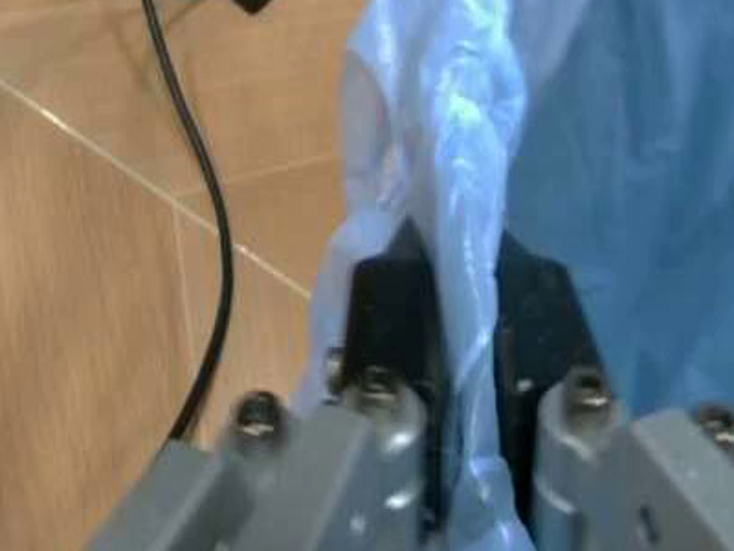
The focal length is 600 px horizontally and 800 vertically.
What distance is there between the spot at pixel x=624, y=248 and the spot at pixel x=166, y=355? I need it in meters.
About 0.241 m.
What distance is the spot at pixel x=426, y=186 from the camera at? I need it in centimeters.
About 11.4 cm.
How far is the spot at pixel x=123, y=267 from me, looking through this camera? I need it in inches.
About 13.8 in.
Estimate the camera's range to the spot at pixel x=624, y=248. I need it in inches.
About 8.3 in.
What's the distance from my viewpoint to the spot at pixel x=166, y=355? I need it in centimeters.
About 33.4 cm.
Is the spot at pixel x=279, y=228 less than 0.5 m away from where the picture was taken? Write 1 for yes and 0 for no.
1
